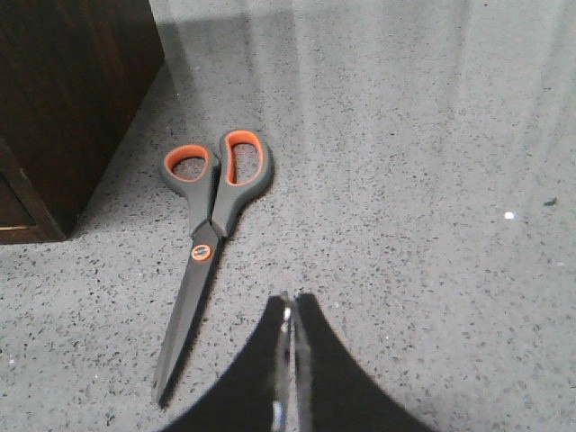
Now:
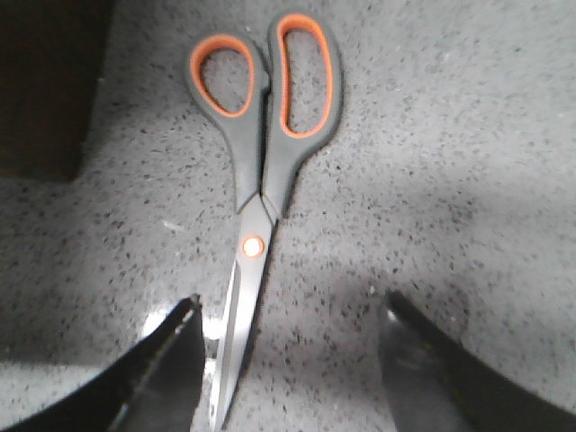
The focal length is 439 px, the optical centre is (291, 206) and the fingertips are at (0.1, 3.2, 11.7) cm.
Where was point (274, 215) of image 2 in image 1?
[220, 233]
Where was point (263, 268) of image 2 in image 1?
[209, 268]
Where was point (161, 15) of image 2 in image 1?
[148, 148]
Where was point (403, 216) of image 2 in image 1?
[325, 227]
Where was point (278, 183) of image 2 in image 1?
[223, 212]
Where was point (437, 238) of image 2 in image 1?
[354, 237]
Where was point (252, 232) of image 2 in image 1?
[201, 244]
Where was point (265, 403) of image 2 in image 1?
[208, 377]
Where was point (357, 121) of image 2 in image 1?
[285, 181]
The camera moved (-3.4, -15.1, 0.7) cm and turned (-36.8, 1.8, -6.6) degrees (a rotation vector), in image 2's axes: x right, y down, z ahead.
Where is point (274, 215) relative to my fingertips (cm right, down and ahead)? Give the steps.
Match in image 1: (220, 233)
Lens distortion: small
With the camera's turn undone = (220, 233) rotated by (36.8, -1.8, 6.6) degrees = (205, -95)
Shift in y = -95 − 215 = -310 px
Pixels from centre = -95 − 206 = -301 px
Depth = (focal length × move down − pixels from centre × move ahead) / shift = (439 × (-15.1) − (-301) × 0.7) / (-310) = (-6628.9 − (-210.7)) / (-310) = -6418.2 / (-310) = 20.7 cm
Right of the camera = (x − centre x) × depth / focal length = (274 − 291) × 20.7 / 439 = -0.8 cm
Down from the camera = (y − centre y) × depth / focal length = (215 − 206) × 20.7 / 439 = 0.4 cm
Offset = (right, down, depth) − fingertips = (-0.8, 0.4, 20.7) − (0.1, 3.2, 11.7) = (-0.9, -2.8, 9.0) cm
Would closing now pinch that exact spot? no
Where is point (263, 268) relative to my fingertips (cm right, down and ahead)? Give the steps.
Match in image 1: (209, 268)
Lens distortion: small
With the camera's turn undone = (209, 268) rotated by (36.8, -1.8, 6.6) degrees = (193, -48)
Shift in y = -48 − 268 = -316 px
Pixels from centre = -48 − 206 = -254 px
Depth = (focal length × move down − pixels from centre × move ahead) / shift = (439 × (-15.1) − (-254) × 0.7) / (-316) = (-6628.9 − (-177.8)) / (-316) = -6451.1 / (-316) = 20.4 cm
Right of the camera = (x − centre x) × depth / focal length = (263 − 291) × 20.4 / 439 = -1.3 cm
Down from the camera = (y − centre y) × depth / focal length = (268 − 206) × 20.4 / 439 = 2.9 cm
Offset = (right, down, depth) − fingertips = (-1.3, 2.9, 20.4) − (0.1, 3.2, 11.7) = (-1.4, -0.3, 8.7) cm
Would closing now pinch that exact spot? no
